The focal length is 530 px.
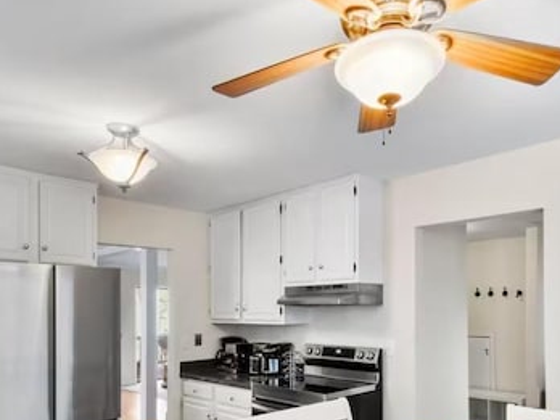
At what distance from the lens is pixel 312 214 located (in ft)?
12.8

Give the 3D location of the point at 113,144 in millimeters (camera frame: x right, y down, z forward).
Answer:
(-848, -333, 2743)

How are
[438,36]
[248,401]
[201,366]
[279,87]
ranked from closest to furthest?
[438,36], [279,87], [248,401], [201,366]

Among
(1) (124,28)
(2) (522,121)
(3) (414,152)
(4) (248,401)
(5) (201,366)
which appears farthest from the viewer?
(5) (201,366)

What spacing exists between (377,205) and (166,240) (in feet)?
6.42

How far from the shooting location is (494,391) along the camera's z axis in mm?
5568

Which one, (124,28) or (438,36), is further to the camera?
(124,28)

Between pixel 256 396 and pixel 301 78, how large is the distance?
2.52 meters

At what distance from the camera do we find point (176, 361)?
180 inches

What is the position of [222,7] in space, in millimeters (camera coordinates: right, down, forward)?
(-166, -592, 1583)

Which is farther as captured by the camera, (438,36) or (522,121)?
(522,121)

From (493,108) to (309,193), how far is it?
69.5 inches

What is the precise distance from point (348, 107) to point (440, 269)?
6.05 feet

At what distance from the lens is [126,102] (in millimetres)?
2315

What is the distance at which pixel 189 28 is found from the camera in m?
1.71

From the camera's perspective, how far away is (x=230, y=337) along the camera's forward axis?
4.92 m

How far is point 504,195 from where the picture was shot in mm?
3075

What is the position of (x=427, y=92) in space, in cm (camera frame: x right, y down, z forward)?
(61, -48, 219)

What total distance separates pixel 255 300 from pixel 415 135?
7.07ft

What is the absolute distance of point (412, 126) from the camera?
2622 millimetres

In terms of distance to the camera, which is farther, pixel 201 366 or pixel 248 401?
pixel 201 366

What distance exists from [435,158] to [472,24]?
1.63 meters

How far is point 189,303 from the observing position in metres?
4.75
